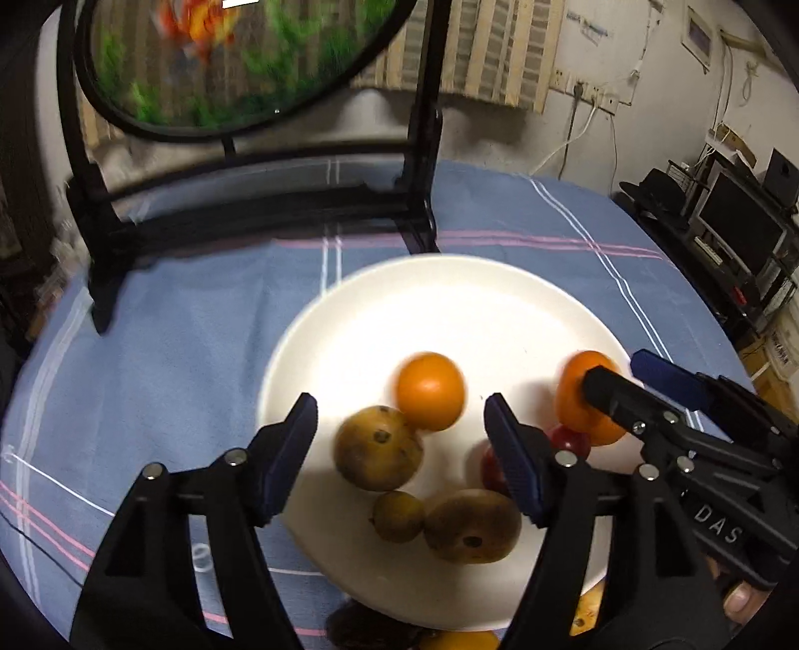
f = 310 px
Out of the orange at (428, 389) and the white plate at (509, 328), closest to the camera is the orange.
